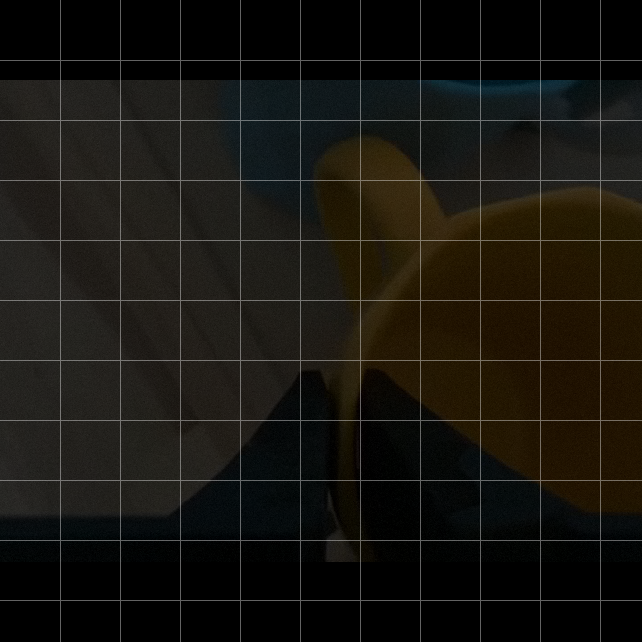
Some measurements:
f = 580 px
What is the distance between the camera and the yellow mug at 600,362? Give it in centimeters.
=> 14.4 centimeters.
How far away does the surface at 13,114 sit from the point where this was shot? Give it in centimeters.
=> 31.5 centimeters.
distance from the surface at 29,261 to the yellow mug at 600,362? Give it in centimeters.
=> 28.2 centimeters.
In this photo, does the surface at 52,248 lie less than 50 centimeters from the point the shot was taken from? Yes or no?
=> Yes.
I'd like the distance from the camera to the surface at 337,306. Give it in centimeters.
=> 35.9 centimeters.
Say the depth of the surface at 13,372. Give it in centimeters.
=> 29.4 centimeters.
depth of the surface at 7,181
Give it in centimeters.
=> 30.8 centimeters.
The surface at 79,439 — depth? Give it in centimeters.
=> 29.9 centimeters.
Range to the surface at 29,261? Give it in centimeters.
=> 30.5 centimeters.
